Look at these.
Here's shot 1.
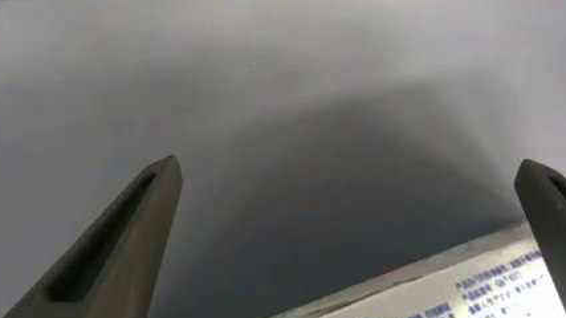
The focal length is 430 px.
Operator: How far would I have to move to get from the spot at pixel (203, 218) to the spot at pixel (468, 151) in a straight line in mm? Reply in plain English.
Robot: That's roughly 107 mm.
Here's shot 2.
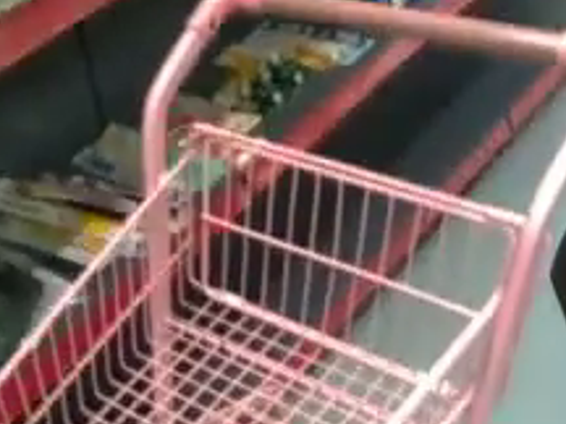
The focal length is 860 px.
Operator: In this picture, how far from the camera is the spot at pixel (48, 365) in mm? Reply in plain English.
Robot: I'd estimate 1072 mm.
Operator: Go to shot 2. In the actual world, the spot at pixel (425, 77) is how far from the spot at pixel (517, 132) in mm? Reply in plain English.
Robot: Estimated: 272 mm.
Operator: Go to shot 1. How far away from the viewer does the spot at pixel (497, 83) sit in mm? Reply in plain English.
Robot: Looks like 188 mm.
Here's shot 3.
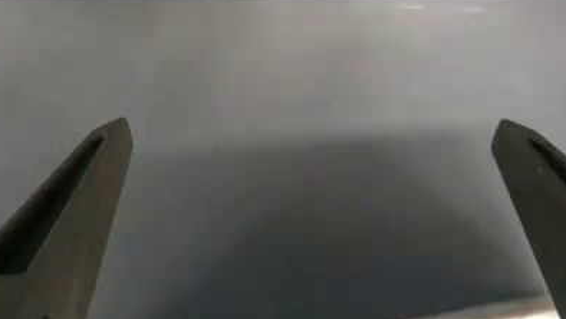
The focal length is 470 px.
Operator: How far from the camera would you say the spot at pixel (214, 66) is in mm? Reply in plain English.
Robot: Depth: 196 mm.
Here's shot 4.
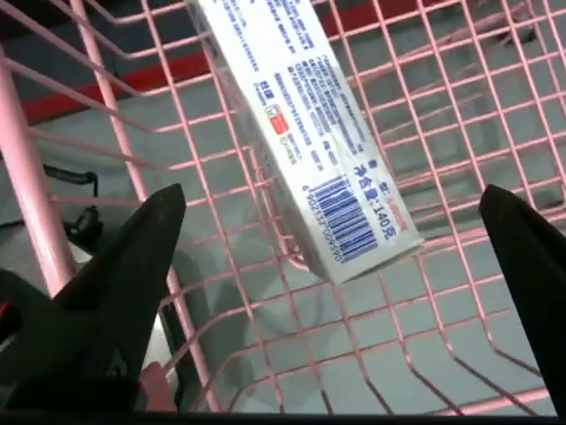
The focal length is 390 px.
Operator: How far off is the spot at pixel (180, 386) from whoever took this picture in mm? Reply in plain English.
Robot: Roughly 670 mm.
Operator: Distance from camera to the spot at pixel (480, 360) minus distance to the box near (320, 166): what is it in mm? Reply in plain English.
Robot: 600 mm behind.
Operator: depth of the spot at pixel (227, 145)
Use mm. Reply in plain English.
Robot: The depth is 846 mm.
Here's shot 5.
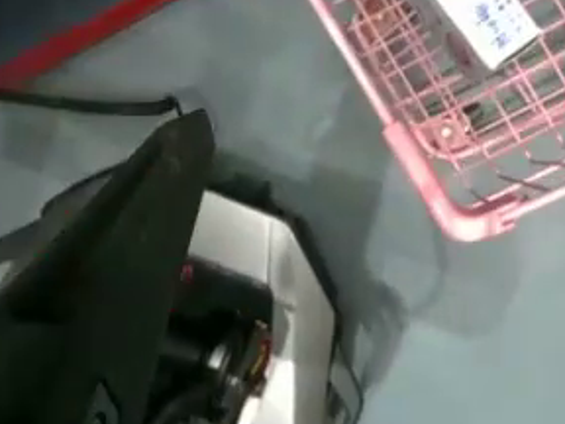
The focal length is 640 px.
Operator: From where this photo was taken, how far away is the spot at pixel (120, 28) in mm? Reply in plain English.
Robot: About 1115 mm from the camera.
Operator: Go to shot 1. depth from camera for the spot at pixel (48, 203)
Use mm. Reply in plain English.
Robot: About 145 mm.
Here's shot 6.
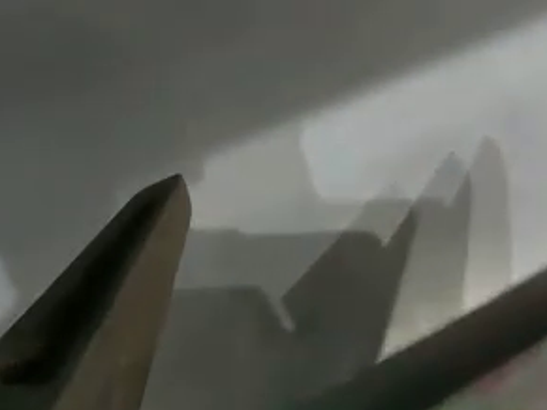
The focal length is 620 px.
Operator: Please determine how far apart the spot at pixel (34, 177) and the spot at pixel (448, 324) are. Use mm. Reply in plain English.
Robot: Estimated: 127 mm.
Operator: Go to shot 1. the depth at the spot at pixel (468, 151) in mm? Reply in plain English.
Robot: Maybe 172 mm.
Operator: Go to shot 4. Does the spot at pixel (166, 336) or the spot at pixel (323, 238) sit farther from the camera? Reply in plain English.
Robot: The spot at pixel (166, 336) sits farther back.
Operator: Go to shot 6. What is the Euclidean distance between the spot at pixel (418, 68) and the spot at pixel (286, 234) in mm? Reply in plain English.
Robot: Roughly 69 mm.
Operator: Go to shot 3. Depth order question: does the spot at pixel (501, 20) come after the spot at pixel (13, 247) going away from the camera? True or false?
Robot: True.
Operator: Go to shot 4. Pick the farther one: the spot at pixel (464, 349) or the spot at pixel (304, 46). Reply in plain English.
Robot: The spot at pixel (464, 349) is further.
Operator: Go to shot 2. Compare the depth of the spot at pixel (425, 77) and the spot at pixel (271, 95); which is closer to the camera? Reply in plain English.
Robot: The spot at pixel (271, 95).
